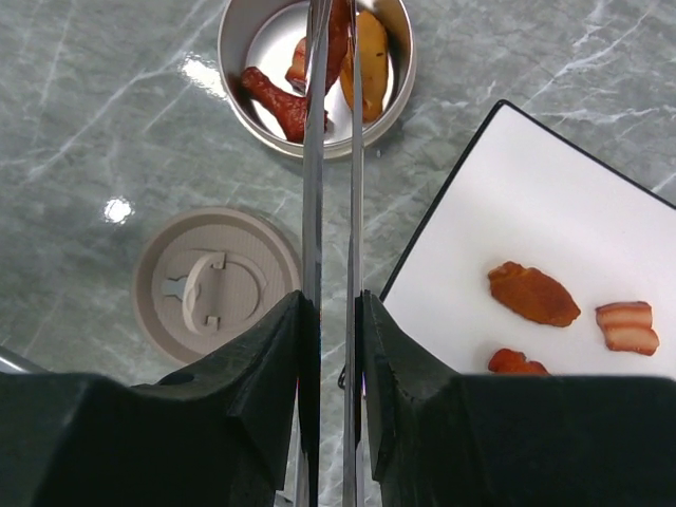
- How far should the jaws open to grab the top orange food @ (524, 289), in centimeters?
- About 3.1 cm
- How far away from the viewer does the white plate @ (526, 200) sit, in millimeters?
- About 275 mm
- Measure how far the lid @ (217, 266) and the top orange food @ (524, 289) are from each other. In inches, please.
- About 8.0 in
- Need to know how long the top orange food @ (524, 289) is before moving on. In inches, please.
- About 2.6 in
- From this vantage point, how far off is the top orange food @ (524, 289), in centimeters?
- About 27.3 cm
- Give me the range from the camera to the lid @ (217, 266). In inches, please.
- About 10.8 in
